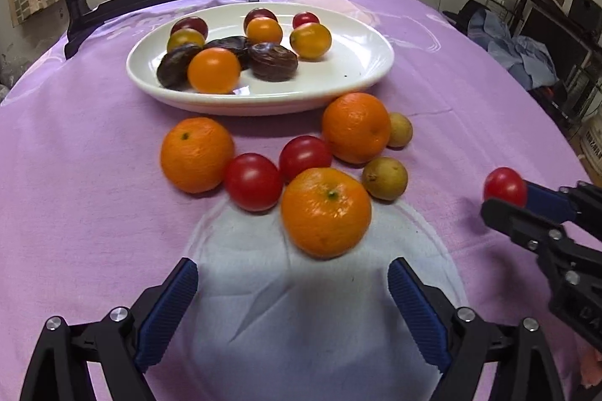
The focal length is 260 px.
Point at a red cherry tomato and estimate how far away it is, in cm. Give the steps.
Pixel: (252, 182)
Endpoints: (239, 155), (267, 209)
Apparent span = √((267 - 239)² + (209 - 155)²) = 61 px
Real span ≈ 3.2 cm
Distance from the camera = focal length · real span / apparent span = 260 · 3.2 / 61 = 13.6 cm
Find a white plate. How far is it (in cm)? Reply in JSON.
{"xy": [360, 56], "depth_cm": 23.4}
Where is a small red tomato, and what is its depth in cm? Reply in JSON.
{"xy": [505, 183], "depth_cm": 10.6}
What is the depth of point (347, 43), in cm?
25.5
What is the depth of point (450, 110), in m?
0.216
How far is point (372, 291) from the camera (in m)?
0.120
